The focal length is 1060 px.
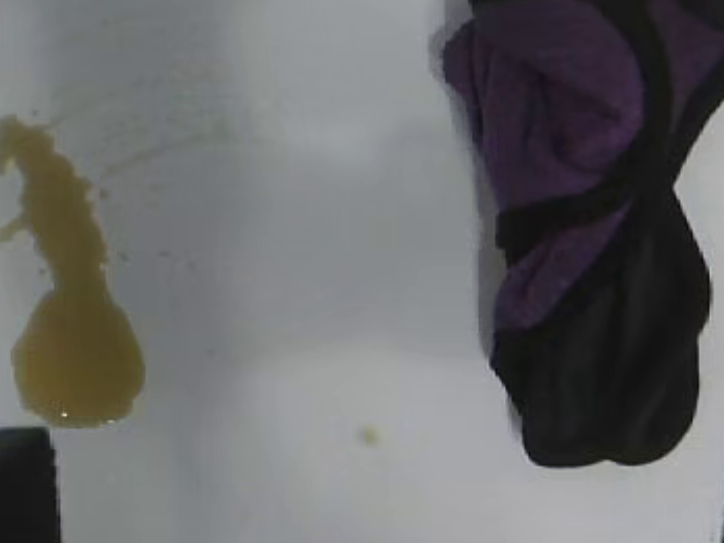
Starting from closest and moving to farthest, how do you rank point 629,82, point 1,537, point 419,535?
point 1,537, point 629,82, point 419,535

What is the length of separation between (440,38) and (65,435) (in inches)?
6.51

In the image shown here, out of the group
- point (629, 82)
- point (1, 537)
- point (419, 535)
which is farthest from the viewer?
point (419, 535)

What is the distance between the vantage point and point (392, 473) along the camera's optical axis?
30.3 centimetres

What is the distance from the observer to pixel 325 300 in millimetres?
305

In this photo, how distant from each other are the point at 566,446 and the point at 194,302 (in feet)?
0.381

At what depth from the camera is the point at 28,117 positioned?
1.074ft

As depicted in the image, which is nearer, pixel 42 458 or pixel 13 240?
pixel 42 458

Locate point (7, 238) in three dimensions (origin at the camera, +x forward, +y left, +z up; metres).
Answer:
(0.332, 0.110, 0.010)

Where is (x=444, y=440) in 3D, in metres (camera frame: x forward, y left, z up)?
(0.298, -0.023, -0.047)

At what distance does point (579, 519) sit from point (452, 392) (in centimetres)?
4.7

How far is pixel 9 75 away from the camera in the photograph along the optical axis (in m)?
0.328

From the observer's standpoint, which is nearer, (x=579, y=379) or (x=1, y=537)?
(x=1, y=537)

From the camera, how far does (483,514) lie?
29.6 cm

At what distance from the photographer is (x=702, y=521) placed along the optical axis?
0.281 meters

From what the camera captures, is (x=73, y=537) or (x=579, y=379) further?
(x=73, y=537)

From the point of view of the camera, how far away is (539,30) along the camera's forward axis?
9.63 inches

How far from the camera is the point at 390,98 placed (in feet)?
0.968

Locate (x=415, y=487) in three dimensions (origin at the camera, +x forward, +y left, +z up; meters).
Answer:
(0.301, -0.015, -0.060)

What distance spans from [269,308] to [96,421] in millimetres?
66

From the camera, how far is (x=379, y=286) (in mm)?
300

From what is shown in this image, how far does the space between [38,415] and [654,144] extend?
20.2 centimetres

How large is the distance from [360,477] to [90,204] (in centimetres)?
11.5
